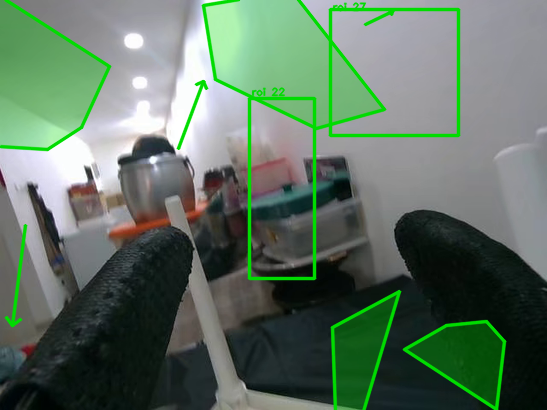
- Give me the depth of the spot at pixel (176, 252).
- 9.0 cm.
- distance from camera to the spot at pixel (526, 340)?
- 5.9 cm.
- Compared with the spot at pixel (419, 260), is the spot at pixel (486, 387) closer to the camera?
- Yes.
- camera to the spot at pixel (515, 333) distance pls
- 6.1 cm.
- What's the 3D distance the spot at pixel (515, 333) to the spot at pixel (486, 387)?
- 1.5 cm.
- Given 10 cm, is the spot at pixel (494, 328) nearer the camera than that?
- Yes.
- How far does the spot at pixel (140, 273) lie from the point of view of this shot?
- 7.3 cm.
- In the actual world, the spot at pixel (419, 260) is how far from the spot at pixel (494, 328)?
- 2.7 cm.
